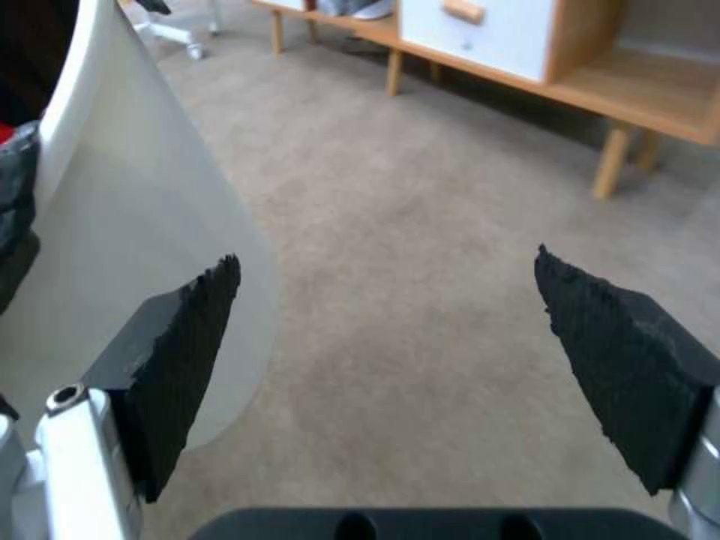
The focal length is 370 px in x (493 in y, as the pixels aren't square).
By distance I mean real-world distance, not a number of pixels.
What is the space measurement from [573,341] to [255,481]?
46.4cm

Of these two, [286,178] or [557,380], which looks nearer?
[557,380]

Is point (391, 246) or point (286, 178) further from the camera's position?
point (286, 178)

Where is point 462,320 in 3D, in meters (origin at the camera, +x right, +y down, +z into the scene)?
(0.170, 0.060, 0.614)

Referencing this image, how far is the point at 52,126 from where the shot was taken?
12.6 centimetres

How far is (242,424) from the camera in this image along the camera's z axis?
52.7 centimetres

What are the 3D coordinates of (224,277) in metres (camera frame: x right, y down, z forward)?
(-0.042, 0.001, 0.114)

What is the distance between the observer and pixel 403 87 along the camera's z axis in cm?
129.8

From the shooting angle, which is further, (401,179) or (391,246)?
(401,179)

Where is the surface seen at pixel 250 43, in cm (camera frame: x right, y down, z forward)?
(-56.0, -88.2, 186.3)

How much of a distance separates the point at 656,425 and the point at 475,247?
67.3 centimetres

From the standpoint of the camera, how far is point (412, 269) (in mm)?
701

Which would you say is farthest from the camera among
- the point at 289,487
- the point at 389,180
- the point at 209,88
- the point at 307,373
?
the point at 209,88

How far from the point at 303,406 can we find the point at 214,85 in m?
1.30

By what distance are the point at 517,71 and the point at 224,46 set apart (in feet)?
5.16

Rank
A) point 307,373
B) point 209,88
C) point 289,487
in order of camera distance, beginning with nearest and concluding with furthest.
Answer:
point 289,487, point 307,373, point 209,88

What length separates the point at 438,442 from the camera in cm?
48.9

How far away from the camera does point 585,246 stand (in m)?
0.70

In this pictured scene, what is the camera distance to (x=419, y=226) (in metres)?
0.79

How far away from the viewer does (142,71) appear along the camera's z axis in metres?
0.16

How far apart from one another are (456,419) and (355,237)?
0.37 m

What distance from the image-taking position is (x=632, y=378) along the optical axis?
82 mm

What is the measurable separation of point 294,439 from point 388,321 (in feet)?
0.70
